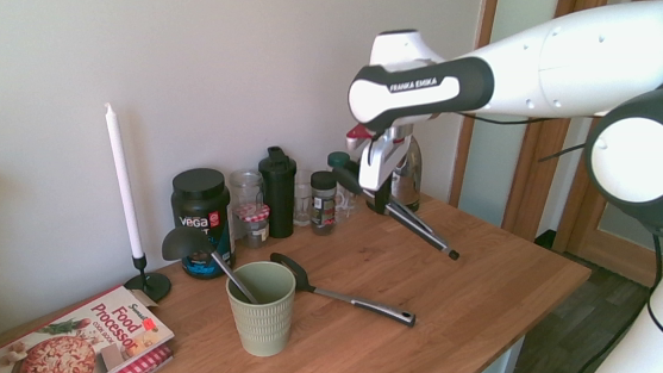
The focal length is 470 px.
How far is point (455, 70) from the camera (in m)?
0.556
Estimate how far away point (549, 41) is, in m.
0.489
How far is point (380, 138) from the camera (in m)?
0.814
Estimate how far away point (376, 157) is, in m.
0.801
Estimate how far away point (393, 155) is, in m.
0.868
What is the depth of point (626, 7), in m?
0.431
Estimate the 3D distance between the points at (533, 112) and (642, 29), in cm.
13.6
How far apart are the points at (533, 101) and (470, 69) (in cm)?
7.7
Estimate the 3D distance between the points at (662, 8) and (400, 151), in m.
0.508
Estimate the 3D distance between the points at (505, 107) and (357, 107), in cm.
22.1
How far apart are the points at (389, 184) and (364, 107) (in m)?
0.264
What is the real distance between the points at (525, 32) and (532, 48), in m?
0.030
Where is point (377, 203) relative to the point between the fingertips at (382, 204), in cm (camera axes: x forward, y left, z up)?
-0.6, 1.1, 0.2
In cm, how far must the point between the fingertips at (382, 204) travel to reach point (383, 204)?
1.3
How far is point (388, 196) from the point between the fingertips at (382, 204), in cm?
2.4
